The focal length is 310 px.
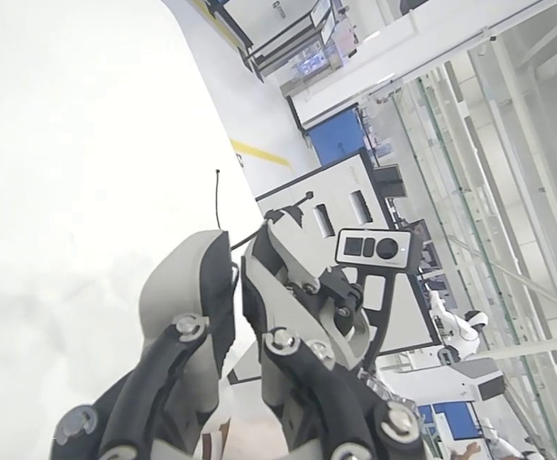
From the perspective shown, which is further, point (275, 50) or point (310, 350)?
point (275, 50)

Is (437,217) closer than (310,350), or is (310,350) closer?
(310,350)

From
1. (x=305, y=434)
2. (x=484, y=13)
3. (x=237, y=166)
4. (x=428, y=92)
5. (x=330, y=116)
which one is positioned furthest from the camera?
(x=428, y=92)

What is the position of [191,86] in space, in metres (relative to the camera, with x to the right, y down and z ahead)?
(-0.150, -0.239, 0.524)

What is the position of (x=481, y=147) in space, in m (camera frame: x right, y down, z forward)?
(2.244, -0.923, 4.014)

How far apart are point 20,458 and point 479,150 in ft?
15.317

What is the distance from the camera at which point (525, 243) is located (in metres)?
4.043

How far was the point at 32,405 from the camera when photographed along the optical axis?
15.6 cm

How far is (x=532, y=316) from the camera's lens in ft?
13.612

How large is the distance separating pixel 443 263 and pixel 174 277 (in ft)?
15.593

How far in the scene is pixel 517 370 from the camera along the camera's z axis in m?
4.218

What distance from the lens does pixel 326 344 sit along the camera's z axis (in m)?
0.089

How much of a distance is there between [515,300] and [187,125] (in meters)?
4.841

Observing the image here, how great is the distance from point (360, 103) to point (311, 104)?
478mm

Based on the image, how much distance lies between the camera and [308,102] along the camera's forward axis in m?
3.125

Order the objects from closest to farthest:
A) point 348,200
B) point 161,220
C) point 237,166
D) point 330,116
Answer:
point 161,220, point 237,166, point 348,200, point 330,116

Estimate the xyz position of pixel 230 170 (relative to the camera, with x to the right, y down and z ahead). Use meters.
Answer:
(-0.086, -0.101, 0.546)

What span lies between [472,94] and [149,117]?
173.66 inches

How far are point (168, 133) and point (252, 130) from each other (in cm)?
190.1

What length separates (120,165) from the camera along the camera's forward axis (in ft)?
0.970

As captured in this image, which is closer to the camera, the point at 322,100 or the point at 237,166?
the point at 237,166

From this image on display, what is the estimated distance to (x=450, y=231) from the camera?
4295 mm

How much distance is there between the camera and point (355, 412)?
0.070 meters
